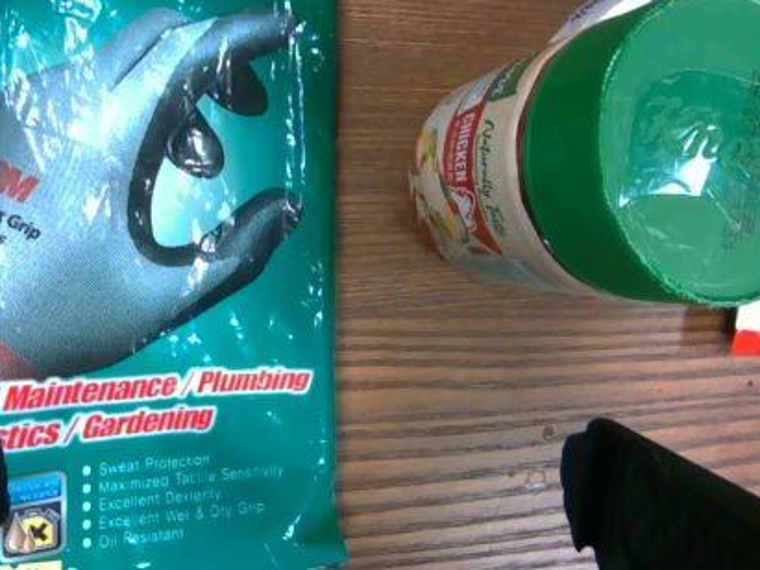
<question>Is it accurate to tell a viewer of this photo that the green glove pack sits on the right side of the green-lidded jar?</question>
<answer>no</answer>
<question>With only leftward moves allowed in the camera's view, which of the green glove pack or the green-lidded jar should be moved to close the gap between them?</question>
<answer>the green-lidded jar</answer>
